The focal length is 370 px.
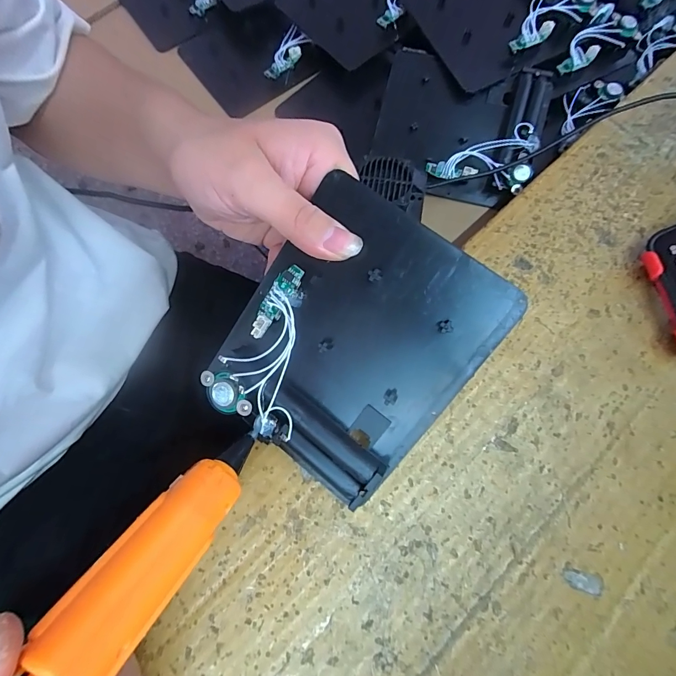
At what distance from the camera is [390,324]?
0.18 metres

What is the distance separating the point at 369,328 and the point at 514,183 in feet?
0.67

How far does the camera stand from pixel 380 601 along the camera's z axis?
0.592ft

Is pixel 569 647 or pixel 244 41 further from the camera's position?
pixel 244 41

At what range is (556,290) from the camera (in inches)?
9.19

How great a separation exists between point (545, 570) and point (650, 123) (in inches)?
12.50

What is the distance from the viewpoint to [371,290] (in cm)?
18.0

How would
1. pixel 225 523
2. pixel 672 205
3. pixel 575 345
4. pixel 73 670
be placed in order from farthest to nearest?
pixel 672 205 → pixel 575 345 → pixel 225 523 → pixel 73 670

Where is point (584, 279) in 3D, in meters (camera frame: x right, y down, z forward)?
(0.156, -0.037, 0.236)

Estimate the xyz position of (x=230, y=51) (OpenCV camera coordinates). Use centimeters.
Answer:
(-10.7, -28.6, 37.3)

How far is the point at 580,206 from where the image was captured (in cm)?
25.5

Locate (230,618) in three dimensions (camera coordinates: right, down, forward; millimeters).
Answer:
(-51, 134, 179)

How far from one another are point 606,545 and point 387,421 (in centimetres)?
12.8

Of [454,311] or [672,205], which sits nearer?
[454,311]

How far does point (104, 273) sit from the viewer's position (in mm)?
318

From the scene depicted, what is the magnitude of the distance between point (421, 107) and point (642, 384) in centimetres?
26.3

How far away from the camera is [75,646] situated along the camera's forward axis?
108 mm

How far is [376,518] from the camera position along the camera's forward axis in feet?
0.63

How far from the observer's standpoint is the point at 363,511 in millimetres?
194

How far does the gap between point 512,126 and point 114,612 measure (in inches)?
14.94

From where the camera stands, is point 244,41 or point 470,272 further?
point 244,41

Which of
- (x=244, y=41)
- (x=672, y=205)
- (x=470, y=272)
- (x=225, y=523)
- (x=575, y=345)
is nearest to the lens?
(x=470, y=272)

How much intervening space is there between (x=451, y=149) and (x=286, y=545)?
30.9 cm
